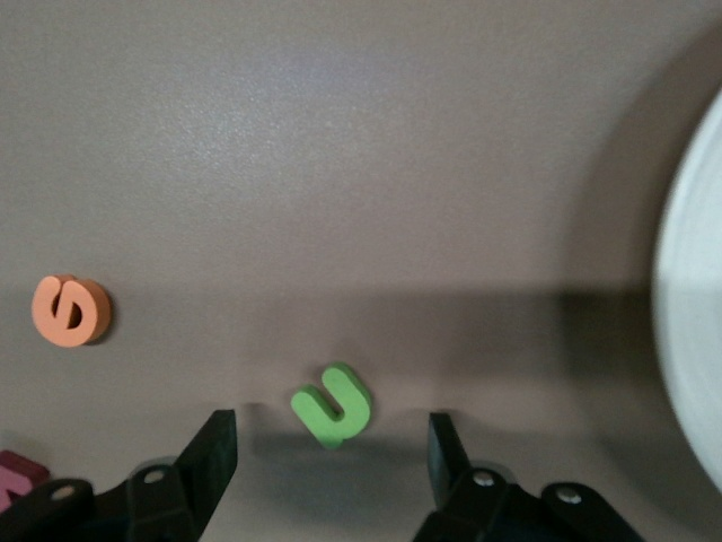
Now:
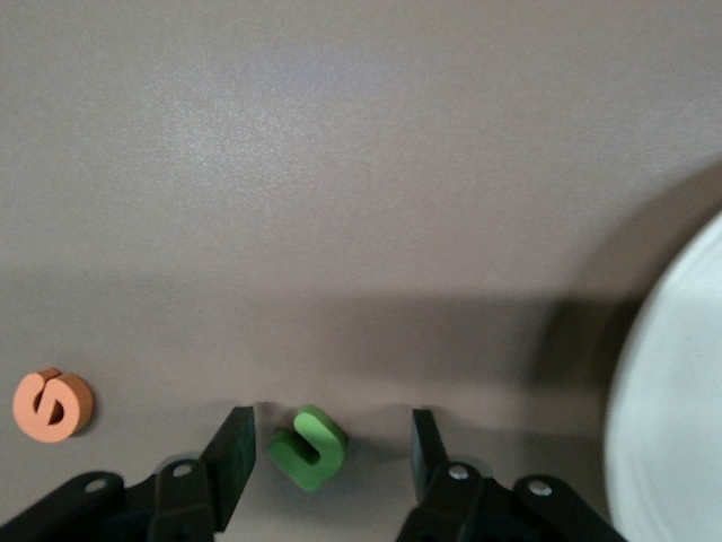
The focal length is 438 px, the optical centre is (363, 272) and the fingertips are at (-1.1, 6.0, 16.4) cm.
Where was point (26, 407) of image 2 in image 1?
[44, 309]
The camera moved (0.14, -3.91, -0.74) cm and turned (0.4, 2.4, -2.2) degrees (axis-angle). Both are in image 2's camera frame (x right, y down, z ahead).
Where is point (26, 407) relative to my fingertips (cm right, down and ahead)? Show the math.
Same point in image 1: (44, 309)
Lens distortion: small
Corrected for the turn = (44, 309) rotated by (-0.4, -2.4, 2.2) degrees = (14, 300)
Parallax in y = 300 − 407 = -107 px
Pixels from centre = 300 − 272 = 28 px
Depth = (focal length × move down − pixels from centre × move ahead) ÷ parallax = (438 × (-3.91) − 28 × (-0.74)) ÷ (-107) = (-1712.58 − (-20.72)) ÷ (-107) = -1691.86 ÷ (-107) = 15.8 cm
Right of the camera = (x − centre x) × depth ÷ focal length = (26 − 363) × 15.8 ÷ 438 = -12.2 cm
Down from the camera = (y − centre y) × depth ÷ focal length = (407 − 272) × 15.8 ÷ 438 = 4.9 cm
From the fingertips = (right, down, depth) − fingertips = (-12.2, 4.9, 15.8) − (-1.1, 6.0, 16.4) = (-11.1, -1.1, -0.6) cm
Would closing now pinch that exact spot? no
